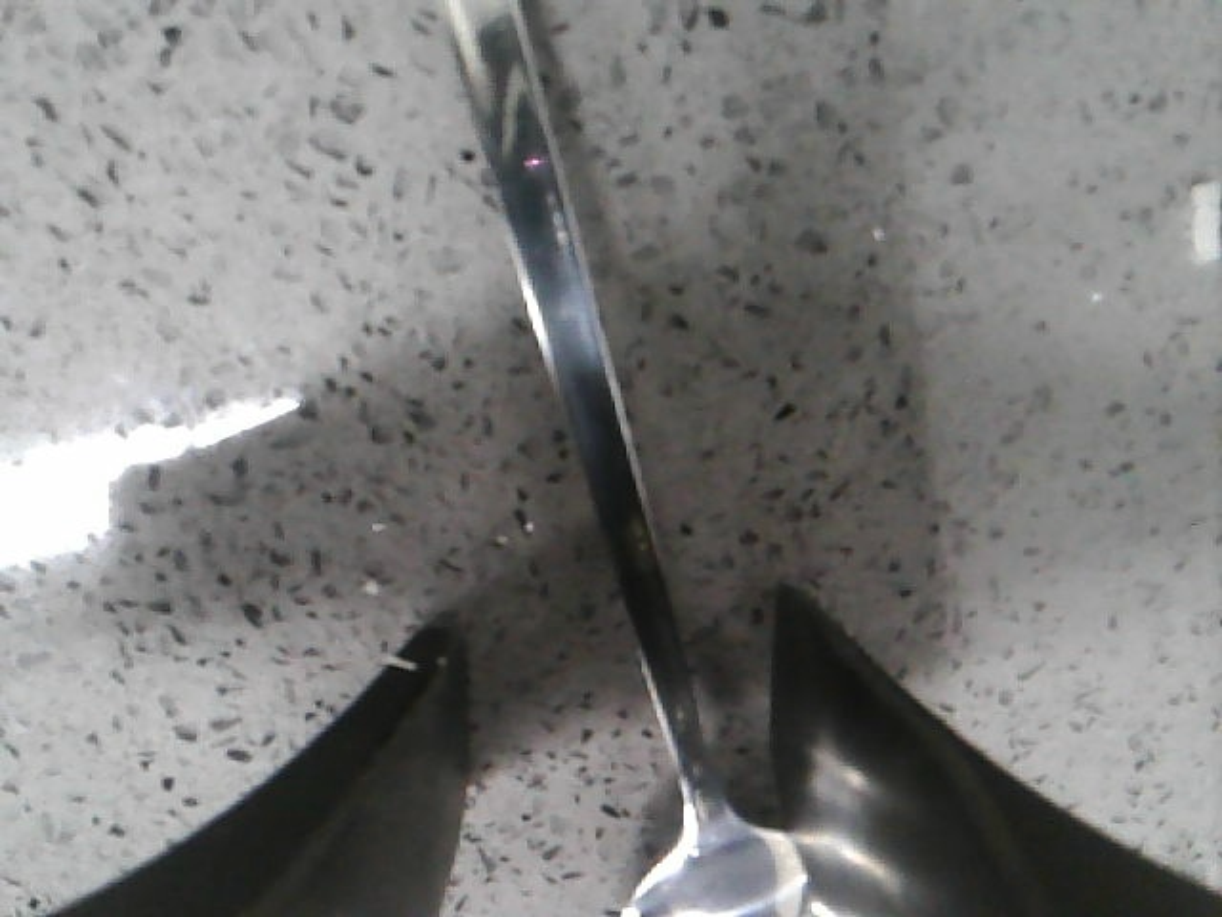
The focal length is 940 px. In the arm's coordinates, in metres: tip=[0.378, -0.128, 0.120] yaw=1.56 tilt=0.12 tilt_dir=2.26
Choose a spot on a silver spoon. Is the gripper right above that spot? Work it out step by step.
Silver spoon: pixel (732, 868)
Where the gripper would land: (620, 651)
Offset right in the image ≈ 0.016 m
Offset up in the image ≈ -0.037 m
Image right, in the arm's axes = (cos(yaw), sin(yaw)) = (cos(1.56), sin(1.56)) = (0.011, 1.000)
Image up, in the arm's axes = (-sin(yaw), cos(yaw)) = (-1.000, 0.011)
Move = offset right · image right + offset up · image up = 0.016 · (0.011, 1.000) + (-0.037) · (-1.000, 0.011) = (0.037, 0.016) m
New position = tip + move = (0.378, -0.128) + (0.037, 0.016) = (0.415, -0.112) m
Length of the move = √(0.037² + 0.016²) = 0.040 m
Lined up (within 0.02 m)? 0.040 ≥ 0.02, so no
